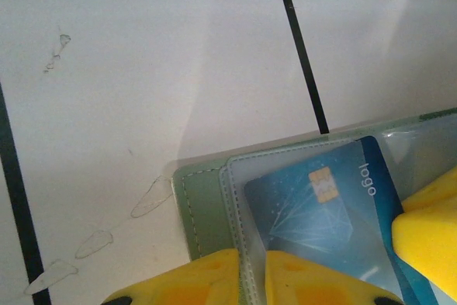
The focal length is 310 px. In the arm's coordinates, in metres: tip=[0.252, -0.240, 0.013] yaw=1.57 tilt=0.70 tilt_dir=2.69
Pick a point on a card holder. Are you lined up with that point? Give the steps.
Card holder: at (198, 214)
Going straight down, the gripper lands at: (250, 264)
Gap right in the image ≈ -0.015 m
Gap up in the image ≈ 0.015 m
Image right, in the arm's axes = (cos(yaw), sin(yaw)) = (cos(1.57), sin(1.57)) = (0.001, 1.000)
Image up, in the arm's axes = (-sin(yaw), cos(yaw)) = (-1.000, 0.001)
Move = gap right × image right + gap up × image up = -0.015 × (0.001, 1.000) + 0.015 × (-1.000, 0.001) = (-0.015, -0.015) m
Goal = tip + move = (0.252, -0.240) + (-0.015, -0.015) = (0.237, -0.255) m
Distance to move = √((-0.015)² + (-0.015)²) = 0.021 m
Lined up (within 0.02 m)? 0.021 ≥ 0.02, so no
